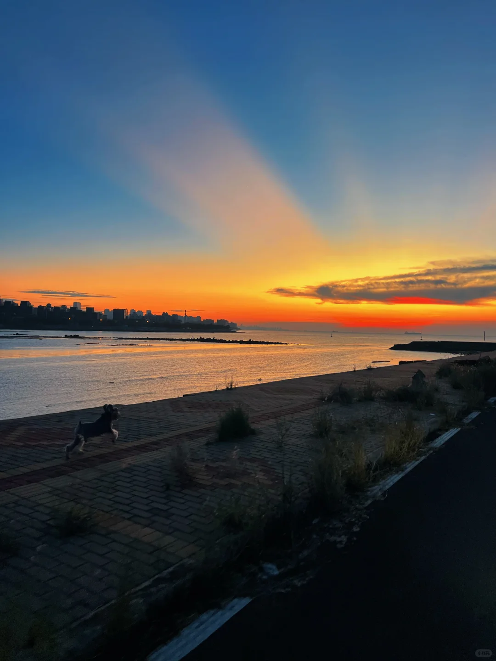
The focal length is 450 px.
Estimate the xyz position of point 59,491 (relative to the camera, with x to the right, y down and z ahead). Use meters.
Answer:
(-2.23, 1.91, 5.30)

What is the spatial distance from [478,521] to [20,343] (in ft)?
240

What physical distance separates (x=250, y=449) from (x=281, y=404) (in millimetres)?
5327

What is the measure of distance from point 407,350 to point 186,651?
80246mm

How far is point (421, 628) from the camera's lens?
116 inches

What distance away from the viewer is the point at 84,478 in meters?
5.84

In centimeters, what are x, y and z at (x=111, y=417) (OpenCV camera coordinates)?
(-226, 144, 743)

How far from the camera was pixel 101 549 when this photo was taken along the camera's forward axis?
12.9ft

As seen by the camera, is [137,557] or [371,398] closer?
[137,557]

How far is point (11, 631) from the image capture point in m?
2.70

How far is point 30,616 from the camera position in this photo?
2.96 metres

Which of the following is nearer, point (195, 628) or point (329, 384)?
point (195, 628)

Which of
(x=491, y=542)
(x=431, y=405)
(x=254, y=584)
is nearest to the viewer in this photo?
(x=254, y=584)

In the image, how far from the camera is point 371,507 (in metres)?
5.16

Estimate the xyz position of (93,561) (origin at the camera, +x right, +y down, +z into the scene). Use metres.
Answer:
(-1.29, 1.93, 3.74)

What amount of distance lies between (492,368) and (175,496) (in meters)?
15.8

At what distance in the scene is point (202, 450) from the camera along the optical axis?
731cm

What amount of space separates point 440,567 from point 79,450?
519cm

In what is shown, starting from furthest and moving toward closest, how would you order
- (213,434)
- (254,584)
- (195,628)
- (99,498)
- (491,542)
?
(213,434)
(99,498)
(491,542)
(254,584)
(195,628)

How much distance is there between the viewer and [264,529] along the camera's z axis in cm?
431

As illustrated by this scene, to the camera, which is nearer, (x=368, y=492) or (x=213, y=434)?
(x=368, y=492)

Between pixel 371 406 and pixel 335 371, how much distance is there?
21014mm

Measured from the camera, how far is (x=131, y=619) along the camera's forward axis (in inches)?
116
